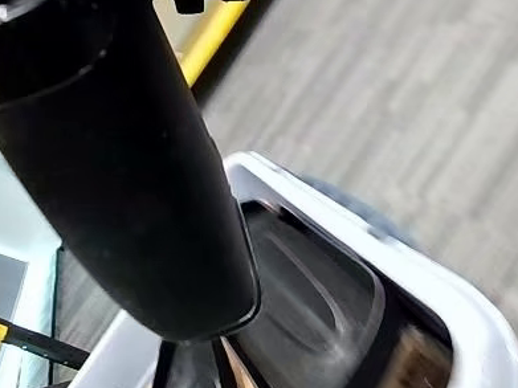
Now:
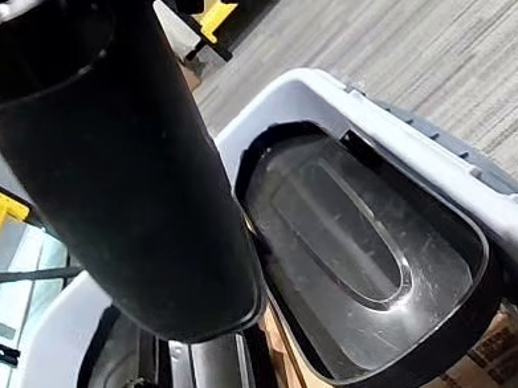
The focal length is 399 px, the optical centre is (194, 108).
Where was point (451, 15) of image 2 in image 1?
[369, 77]
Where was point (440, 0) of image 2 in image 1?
[358, 66]
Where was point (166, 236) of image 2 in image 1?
on the gripper
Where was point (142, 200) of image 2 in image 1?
on the gripper
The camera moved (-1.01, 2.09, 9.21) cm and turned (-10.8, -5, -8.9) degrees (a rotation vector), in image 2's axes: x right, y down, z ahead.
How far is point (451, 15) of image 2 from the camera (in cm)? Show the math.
Match in image 1: (369, 77)
Lens distortion: small
Corrected for the turn = (369, 77) rotated by (10.8, 5, 8.9) degrees = (427, 29)
Parallax in x = 427 − 451 = -24 px
Pixels from centre = 427 − 194 = 233 px
Depth = (focal length × move right − pixels from centre × move ahead) ÷ parallax = (399 × (-1.01) − 233 × 9.21) ÷ (-24) = (-402.99 − 2145.93) ÷ (-24) = -2548.92 ÷ (-24) = 106.2 cm
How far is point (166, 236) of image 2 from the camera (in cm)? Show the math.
Match in image 1: it moves with the camera, so can't triangulate
Depth ≈ 7.7 cm
